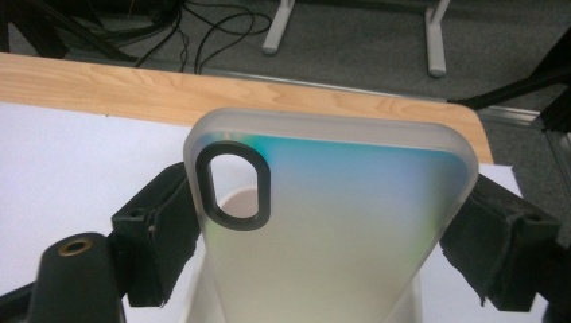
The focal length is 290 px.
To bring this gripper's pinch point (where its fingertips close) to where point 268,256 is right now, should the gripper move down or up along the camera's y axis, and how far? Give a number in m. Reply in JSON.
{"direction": "down", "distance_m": 0.021}

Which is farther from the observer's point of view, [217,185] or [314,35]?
[314,35]

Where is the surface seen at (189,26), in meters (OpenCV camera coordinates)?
(-0.486, -0.685, 1.481)

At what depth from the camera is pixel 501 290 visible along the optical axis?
68 millimetres

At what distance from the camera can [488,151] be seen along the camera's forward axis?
308 mm

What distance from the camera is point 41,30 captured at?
3.973ft

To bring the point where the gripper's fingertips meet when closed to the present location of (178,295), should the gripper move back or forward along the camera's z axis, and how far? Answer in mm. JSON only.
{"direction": "forward", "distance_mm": 98}

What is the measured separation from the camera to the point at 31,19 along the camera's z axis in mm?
1168

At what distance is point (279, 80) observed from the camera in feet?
4.16

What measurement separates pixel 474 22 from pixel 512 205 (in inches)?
72.95

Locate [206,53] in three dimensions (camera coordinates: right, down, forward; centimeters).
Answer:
(-36.6, -50.5, 136.8)

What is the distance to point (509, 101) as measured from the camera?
3.900 feet

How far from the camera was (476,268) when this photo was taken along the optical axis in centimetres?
7.4

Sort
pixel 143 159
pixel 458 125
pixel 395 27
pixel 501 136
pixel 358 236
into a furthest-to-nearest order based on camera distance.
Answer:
pixel 395 27
pixel 501 136
pixel 458 125
pixel 143 159
pixel 358 236

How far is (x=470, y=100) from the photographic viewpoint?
1110 millimetres

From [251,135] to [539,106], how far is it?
5.067 feet

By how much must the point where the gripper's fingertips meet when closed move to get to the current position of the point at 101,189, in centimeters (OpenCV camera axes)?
(-17.1, 1.8, 14.6)

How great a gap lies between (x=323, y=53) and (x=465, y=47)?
682 millimetres

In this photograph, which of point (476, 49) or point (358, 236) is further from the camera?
point (476, 49)

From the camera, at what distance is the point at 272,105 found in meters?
0.34

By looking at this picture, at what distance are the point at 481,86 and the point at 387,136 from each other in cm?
147.9

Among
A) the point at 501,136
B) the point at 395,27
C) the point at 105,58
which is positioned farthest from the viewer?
the point at 395,27

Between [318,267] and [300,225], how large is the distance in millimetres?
19

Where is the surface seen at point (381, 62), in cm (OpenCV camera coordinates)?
(44.2, -44.9, 133.2)

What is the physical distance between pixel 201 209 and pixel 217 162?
0.20m

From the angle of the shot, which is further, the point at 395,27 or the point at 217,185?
the point at 395,27

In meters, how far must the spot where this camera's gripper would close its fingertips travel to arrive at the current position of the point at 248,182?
0.16
